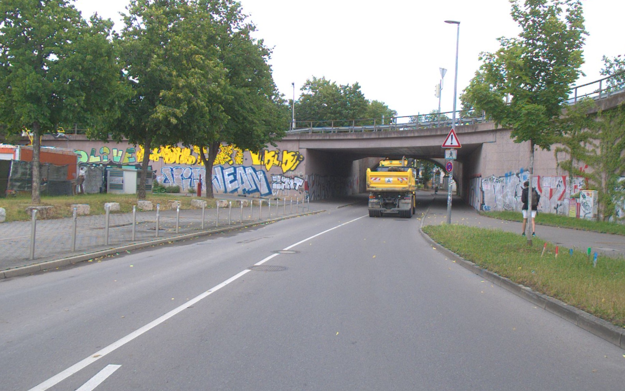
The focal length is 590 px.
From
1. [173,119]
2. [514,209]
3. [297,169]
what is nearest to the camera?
[173,119]

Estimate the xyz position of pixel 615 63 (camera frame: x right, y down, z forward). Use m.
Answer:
(37.84, -15.76, 73.00)

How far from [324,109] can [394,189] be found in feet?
158

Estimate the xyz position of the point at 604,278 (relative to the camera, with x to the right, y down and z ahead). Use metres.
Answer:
(4.38, 1.19, 8.81)

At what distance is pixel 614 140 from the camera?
2733cm

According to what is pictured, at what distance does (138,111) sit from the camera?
109 feet

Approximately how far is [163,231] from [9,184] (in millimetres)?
13533

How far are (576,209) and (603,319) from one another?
25016mm

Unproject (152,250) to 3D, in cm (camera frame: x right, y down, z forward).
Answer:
(-393, 129, 1441)

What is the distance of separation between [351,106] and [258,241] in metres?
62.7

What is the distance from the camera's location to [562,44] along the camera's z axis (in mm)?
14080

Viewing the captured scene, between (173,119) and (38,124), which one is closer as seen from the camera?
(38,124)

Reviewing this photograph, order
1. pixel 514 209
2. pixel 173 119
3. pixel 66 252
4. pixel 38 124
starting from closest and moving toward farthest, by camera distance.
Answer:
pixel 66 252 < pixel 38 124 < pixel 173 119 < pixel 514 209

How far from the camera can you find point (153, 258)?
12.7 metres

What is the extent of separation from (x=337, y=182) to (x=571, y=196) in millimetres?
37238

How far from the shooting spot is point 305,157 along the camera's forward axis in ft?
166

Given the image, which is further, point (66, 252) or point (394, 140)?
point (394, 140)

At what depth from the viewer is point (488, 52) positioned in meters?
14.6

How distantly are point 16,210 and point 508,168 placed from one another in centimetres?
2739

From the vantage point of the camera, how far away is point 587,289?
8132mm

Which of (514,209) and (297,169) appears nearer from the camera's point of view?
(514,209)

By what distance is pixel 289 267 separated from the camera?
12062 mm

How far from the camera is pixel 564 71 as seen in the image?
1340 centimetres
